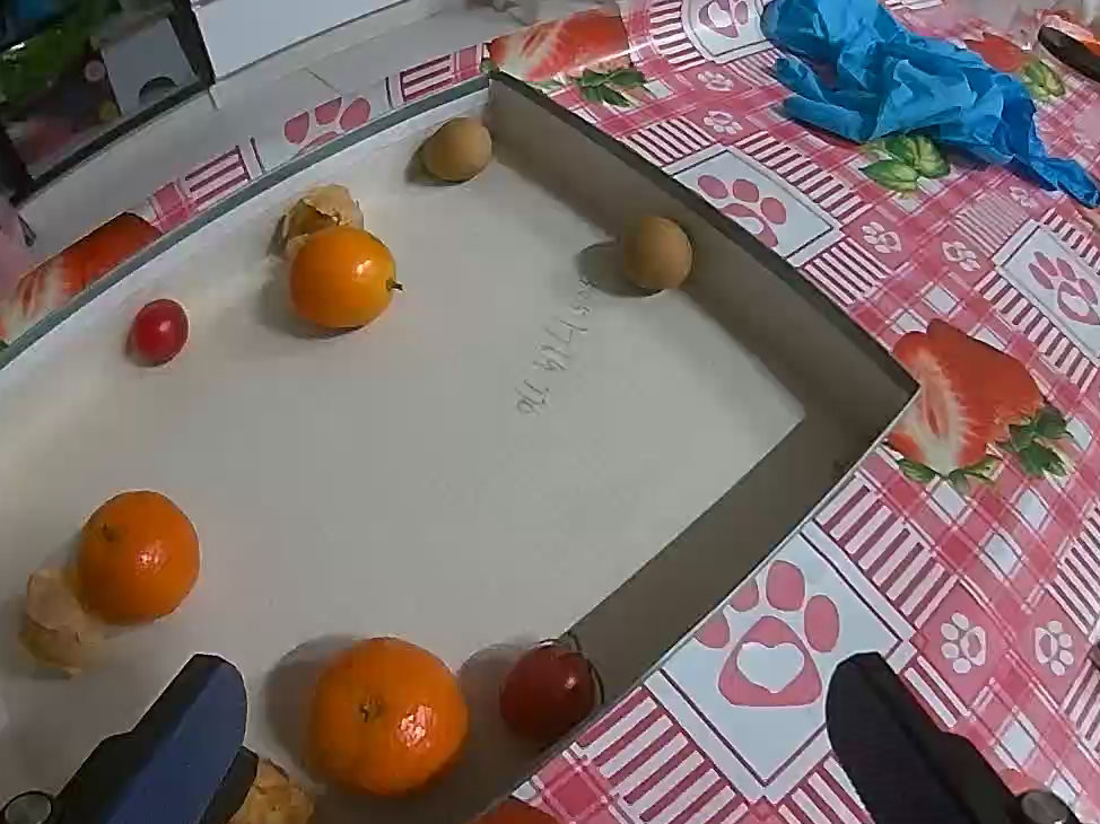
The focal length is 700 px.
[request] Tell which is farther away: the blue cloth located at 867,77 or the fruit located at 391,719.
[reply] blue cloth
[request] Tell which is farther away: the cherry tomato located at 548,693 or the shallow white tray located at 541,449.
[reply] shallow white tray
[request] What width must the gripper clear to close on the cherry tomato located at 548,693? Report lengths in mm. Just the number.
[reply] 25
[request] What is the true 3D distance from the shallow white tray located at 541,449 to the blue cloth located at 867,77? Report lengths in mm. Just the number.
[reply] 286
